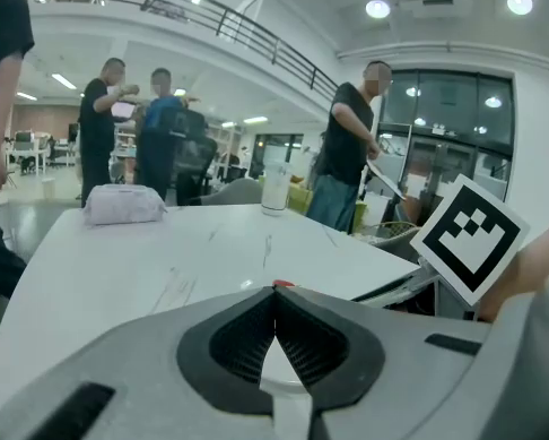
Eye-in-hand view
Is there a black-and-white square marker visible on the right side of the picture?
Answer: Yes, a black-and-white square marker is visible on the right side.
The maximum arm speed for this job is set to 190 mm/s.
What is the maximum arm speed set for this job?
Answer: 190 mm/s
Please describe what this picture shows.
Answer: The picture shows a wide-angle view from a gripper facing a white table with a soft pale package and a cylindrical container on it, while several people stand in a bright indoor workspace behind it.
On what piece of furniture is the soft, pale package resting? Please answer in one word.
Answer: Table
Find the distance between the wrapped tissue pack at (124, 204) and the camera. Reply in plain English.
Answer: It's roughly 0.9 ft from the lens.
